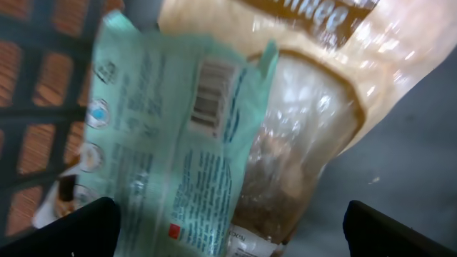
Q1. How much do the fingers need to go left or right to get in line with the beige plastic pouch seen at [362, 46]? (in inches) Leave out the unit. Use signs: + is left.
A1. -2.6

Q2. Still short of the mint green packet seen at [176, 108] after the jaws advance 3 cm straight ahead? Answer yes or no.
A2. no

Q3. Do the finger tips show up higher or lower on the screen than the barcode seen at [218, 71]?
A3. lower

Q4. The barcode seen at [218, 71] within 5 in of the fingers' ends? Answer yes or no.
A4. yes

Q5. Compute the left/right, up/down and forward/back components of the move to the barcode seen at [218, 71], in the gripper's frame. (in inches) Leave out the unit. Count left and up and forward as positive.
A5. (0.1, 2.1, 0.6)

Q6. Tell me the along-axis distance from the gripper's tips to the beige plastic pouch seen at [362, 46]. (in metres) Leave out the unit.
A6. 0.050

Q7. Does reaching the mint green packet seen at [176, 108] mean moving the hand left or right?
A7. left

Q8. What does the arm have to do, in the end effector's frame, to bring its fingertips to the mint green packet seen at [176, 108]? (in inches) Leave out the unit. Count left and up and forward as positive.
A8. (0.7, 1.6, 0.5)

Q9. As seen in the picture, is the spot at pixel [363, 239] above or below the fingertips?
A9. below

